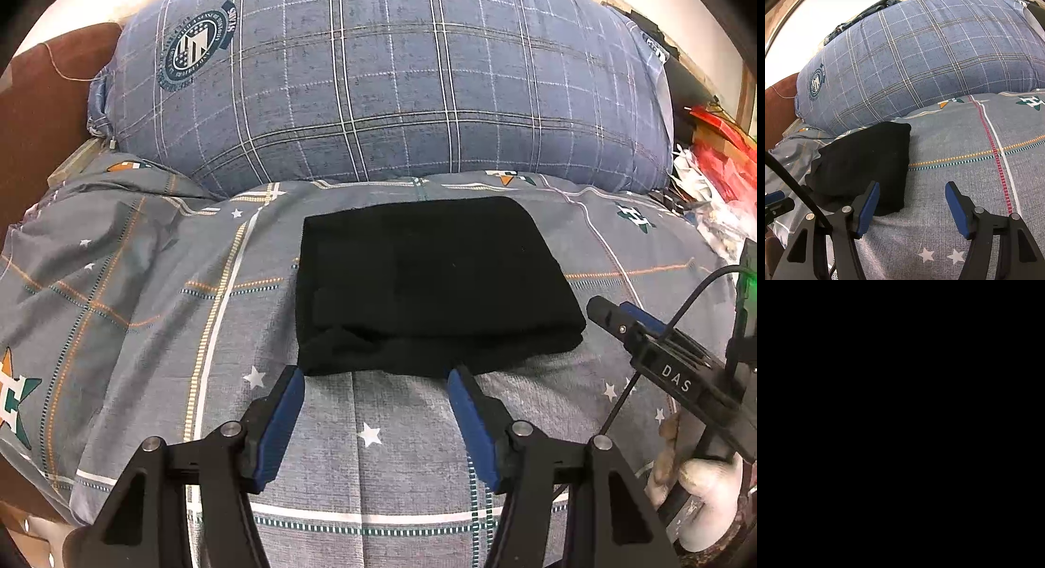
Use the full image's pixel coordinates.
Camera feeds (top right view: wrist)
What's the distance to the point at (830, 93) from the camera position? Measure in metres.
about 0.466 m
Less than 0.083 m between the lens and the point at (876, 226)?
no
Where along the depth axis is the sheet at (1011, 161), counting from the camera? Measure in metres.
about 0.124 m
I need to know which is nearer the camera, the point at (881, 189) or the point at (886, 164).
the point at (881, 189)
